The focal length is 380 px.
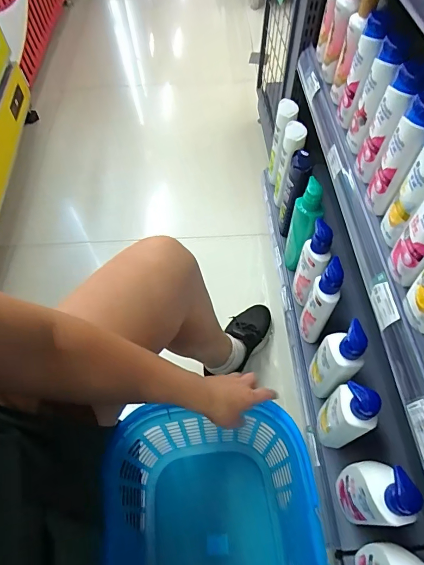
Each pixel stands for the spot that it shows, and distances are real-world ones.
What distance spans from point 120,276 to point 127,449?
29.9cm

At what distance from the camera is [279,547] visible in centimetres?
69.1

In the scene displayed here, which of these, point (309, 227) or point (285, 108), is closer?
point (309, 227)

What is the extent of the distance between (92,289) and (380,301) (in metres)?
0.377

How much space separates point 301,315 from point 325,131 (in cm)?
36.3

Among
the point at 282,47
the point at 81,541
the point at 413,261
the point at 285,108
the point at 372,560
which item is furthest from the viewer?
the point at 282,47

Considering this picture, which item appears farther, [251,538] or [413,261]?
[251,538]

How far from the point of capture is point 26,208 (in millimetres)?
1024

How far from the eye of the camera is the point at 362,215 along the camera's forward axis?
569 mm

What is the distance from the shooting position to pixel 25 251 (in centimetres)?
107.2

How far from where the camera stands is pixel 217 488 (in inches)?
29.61

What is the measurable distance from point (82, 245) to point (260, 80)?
0.758 m

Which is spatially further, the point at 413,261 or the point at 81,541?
the point at 413,261

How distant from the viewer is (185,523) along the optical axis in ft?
2.440

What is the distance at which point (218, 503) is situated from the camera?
2.441ft

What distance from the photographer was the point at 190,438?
0.777m

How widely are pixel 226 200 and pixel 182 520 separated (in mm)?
1511

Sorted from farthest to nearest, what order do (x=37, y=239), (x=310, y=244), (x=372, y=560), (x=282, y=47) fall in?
(x=37, y=239) → (x=282, y=47) → (x=310, y=244) → (x=372, y=560)

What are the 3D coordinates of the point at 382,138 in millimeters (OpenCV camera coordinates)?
(232, -197, 513)

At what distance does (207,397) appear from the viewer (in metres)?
0.460

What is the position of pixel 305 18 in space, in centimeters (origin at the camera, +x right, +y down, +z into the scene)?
(18.6, -52.5, 74.7)

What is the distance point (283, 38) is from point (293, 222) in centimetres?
47.6

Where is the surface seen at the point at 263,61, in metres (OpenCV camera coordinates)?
(0.152, -0.653, 1.111)
